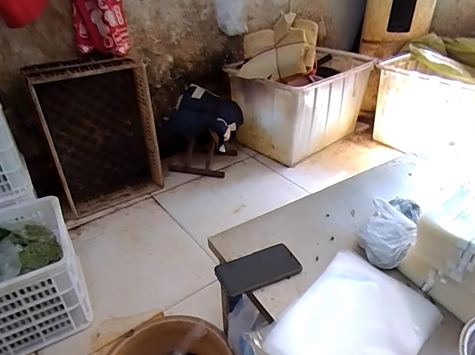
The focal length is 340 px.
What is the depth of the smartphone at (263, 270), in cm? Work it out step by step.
Edge pixels: (219, 283), (295, 256)
Real size across the view ≈ 15.1 cm
Apparent size = sqrt((295 - 219)^2 + (283 - 256)^2) = 81 px
Distance = focal length * real size / apparent size = 340 * 15.1 / 81 = 63.4 cm
